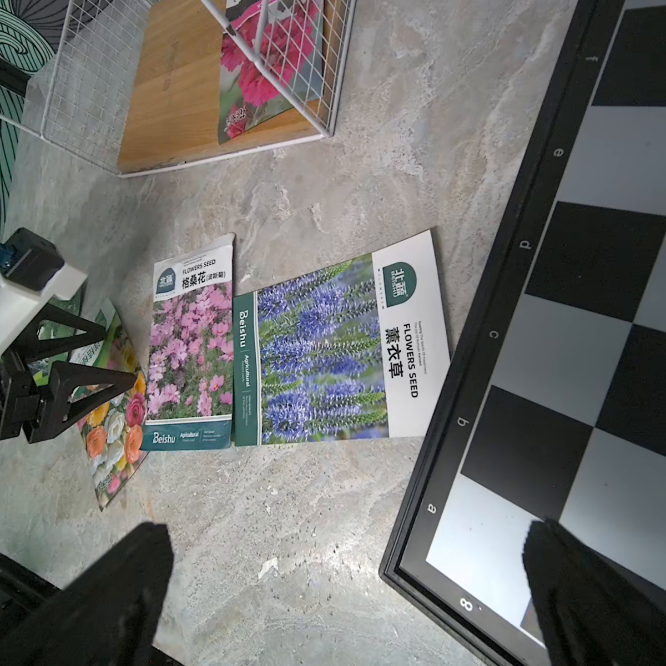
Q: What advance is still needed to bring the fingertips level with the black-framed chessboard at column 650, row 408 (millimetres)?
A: Roughly 49 mm ahead of the tips.
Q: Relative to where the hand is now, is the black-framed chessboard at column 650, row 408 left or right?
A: I'd say right.
